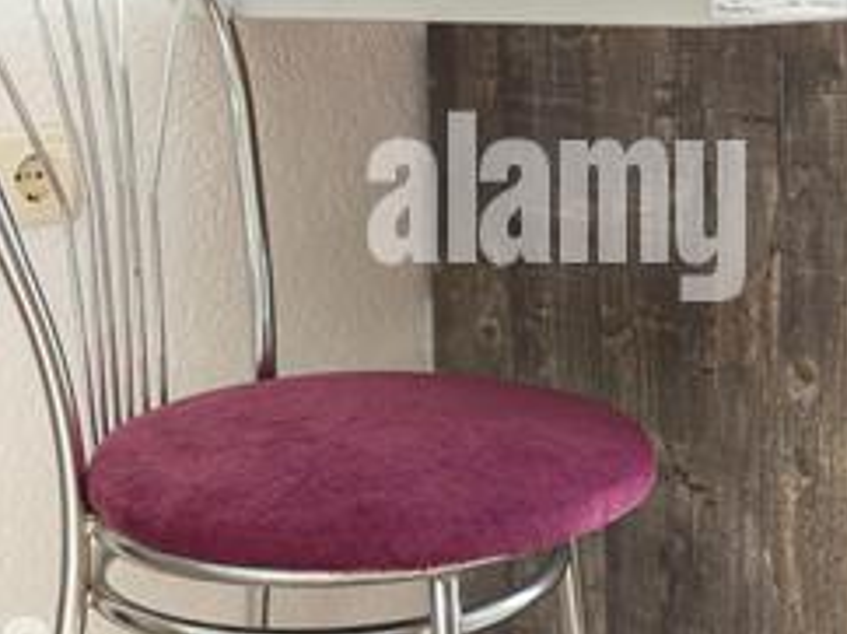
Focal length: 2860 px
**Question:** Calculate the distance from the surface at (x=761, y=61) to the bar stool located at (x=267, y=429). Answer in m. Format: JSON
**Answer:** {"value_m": 0.44}

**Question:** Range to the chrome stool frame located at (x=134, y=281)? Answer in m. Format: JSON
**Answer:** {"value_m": 2.15}

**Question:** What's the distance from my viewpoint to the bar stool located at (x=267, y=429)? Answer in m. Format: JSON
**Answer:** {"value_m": 1.91}

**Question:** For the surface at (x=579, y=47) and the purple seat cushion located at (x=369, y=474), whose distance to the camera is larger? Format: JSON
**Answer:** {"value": "surface at (x=579, y=47)"}

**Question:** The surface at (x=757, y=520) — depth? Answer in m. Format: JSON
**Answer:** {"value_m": 2.10}

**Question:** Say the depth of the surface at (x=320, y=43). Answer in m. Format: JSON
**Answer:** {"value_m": 2.32}

